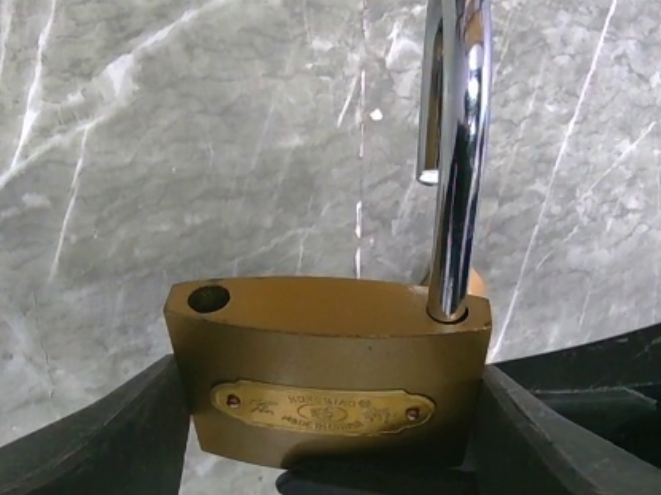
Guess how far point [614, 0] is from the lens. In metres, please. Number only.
0.397
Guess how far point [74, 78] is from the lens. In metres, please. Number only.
0.236
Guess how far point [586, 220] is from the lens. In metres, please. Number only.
0.412
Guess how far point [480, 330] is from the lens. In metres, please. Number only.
0.121
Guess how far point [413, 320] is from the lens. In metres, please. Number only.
0.122
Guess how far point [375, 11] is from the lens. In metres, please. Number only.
0.302
